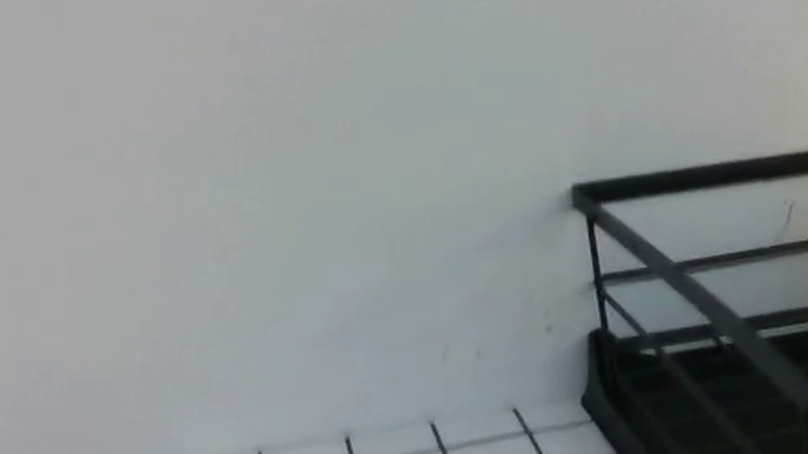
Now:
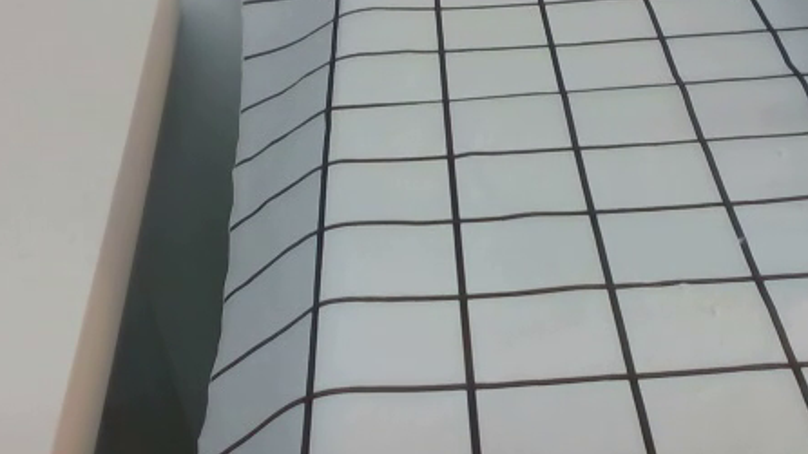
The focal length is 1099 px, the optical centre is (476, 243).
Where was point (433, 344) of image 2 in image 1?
out of view
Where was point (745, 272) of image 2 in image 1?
out of view
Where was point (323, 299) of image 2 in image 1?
out of view
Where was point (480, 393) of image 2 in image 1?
out of view
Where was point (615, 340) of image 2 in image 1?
out of view
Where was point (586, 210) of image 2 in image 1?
out of view
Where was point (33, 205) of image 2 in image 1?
out of view
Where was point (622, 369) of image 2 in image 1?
out of view
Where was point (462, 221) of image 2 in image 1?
out of view
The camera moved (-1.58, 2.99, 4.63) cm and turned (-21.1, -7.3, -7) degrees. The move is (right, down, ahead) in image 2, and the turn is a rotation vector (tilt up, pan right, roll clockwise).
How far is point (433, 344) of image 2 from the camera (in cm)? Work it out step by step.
In image 1: out of view, so can't triangulate
Depth by eye ≈ 31.7 cm
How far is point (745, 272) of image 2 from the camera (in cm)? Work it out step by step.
In image 1: out of view, so can't triangulate
Depth by eye ≈ 33.9 cm
